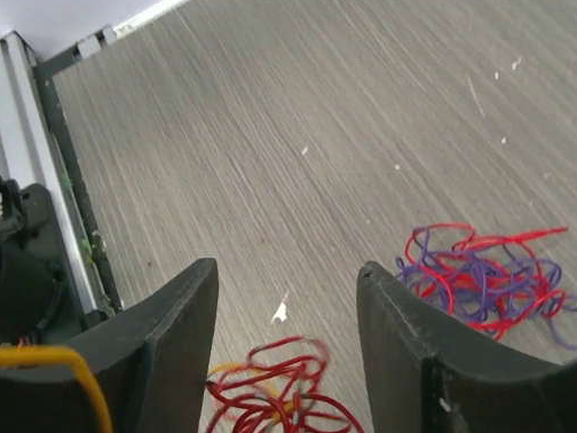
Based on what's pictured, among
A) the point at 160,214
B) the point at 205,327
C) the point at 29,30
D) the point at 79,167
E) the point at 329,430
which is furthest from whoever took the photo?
the point at 29,30

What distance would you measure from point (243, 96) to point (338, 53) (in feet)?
0.279

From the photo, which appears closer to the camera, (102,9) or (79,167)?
(79,167)

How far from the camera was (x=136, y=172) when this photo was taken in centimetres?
39.9

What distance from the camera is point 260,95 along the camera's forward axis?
15.83 inches

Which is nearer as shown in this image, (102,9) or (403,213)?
(403,213)

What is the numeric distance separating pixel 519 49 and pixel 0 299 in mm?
391

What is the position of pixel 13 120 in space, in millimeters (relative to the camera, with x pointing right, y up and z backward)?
(-257, 89, -460)

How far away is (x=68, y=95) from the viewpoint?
18.08 inches

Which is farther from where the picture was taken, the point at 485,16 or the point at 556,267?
the point at 485,16

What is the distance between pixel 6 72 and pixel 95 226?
8.94 inches

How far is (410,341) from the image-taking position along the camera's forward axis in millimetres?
85

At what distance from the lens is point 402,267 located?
312 millimetres

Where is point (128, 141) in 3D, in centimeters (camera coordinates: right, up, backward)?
(-13.4, 6.3, -41.7)

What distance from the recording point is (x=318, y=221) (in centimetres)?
34.1

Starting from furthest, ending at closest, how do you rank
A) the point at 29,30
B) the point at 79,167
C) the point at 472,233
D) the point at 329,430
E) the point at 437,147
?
the point at 29,30, the point at 79,167, the point at 437,147, the point at 472,233, the point at 329,430

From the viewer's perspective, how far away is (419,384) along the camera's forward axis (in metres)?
0.075

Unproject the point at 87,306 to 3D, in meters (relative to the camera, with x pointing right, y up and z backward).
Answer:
(-0.144, -0.064, -0.356)

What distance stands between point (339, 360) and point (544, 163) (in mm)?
183

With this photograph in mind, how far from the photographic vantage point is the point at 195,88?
1.389ft

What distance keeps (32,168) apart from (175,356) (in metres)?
0.393

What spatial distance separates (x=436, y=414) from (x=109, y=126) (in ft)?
1.365

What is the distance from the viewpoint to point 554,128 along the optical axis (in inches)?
12.87
